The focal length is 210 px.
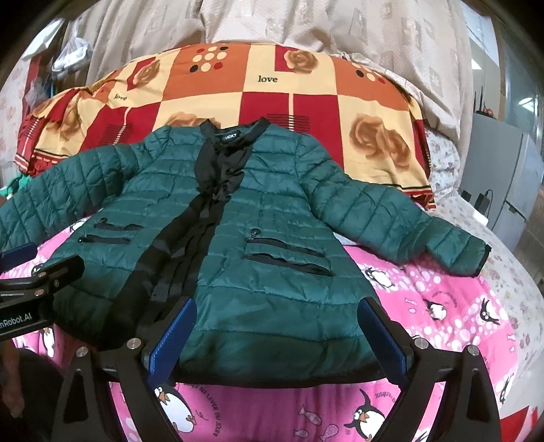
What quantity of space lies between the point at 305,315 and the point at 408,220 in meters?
0.331

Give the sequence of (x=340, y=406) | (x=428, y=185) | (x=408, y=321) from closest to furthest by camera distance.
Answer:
1. (x=340, y=406)
2. (x=408, y=321)
3. (x=428, y=185)

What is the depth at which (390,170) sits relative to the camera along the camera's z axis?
457 millimetres

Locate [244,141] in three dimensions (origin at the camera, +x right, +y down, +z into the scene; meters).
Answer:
(-0.068, -0.234, 0.451)

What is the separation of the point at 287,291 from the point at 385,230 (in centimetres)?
26.4

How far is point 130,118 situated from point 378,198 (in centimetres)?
75.6

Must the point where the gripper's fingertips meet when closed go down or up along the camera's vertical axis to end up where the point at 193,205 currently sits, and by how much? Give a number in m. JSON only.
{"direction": "up", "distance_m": 0.100}

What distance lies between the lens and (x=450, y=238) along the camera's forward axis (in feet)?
0.922

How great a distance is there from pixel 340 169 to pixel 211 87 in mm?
438

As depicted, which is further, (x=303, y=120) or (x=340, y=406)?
(x=303, y=120)

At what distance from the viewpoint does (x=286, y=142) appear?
0.453 meters

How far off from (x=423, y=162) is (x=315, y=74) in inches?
16.12

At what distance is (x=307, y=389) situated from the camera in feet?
0.510

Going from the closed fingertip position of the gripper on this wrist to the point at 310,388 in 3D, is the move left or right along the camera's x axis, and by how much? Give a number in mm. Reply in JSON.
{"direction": "right", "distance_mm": 32}

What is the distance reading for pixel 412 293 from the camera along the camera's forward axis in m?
0.282

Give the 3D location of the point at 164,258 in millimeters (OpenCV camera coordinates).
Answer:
(-124, 19, 214)

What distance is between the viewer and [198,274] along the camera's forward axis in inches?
7.94

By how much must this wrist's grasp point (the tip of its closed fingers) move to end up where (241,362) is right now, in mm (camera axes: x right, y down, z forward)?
(-26, 57, 11)

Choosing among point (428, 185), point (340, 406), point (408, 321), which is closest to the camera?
point (340, 406)

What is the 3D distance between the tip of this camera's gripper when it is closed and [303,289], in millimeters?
91

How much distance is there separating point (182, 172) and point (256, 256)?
0.292m

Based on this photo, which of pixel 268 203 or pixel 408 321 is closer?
pixel 408 321

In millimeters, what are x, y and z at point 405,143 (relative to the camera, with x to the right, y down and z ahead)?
(366, -273, 455)

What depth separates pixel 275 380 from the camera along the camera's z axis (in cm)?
13.5

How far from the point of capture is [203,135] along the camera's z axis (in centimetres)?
45.4

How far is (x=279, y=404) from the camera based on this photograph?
14.3 cm
